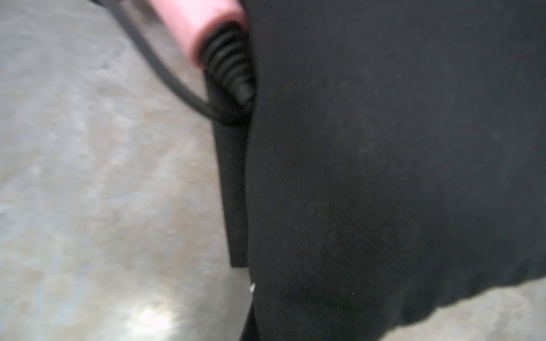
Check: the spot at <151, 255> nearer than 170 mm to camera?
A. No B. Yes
B
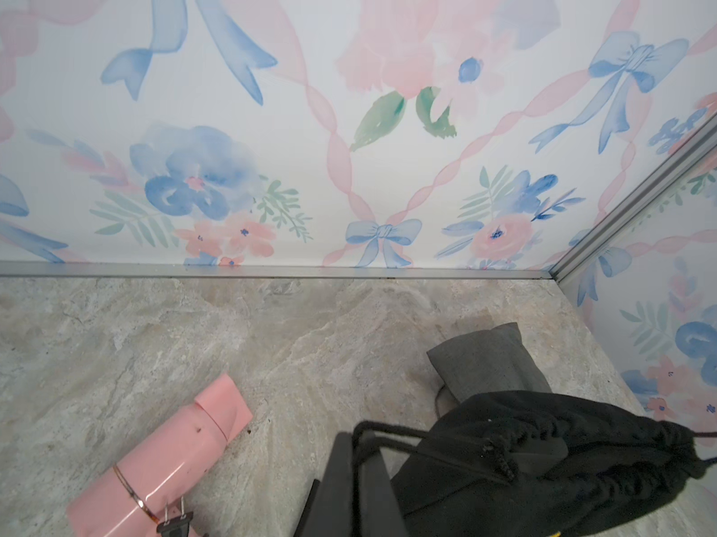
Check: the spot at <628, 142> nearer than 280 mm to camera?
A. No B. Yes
A
